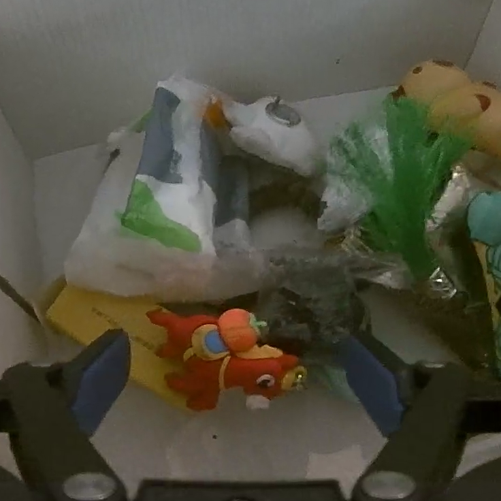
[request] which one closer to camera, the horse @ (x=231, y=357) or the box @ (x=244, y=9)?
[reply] Should be the horse.
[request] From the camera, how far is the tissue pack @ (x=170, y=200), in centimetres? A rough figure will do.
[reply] The camera is 18 cm from the tissue pack @ (x=170, y=200).
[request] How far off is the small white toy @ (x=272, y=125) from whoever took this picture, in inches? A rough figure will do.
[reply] The depth is 9 in.
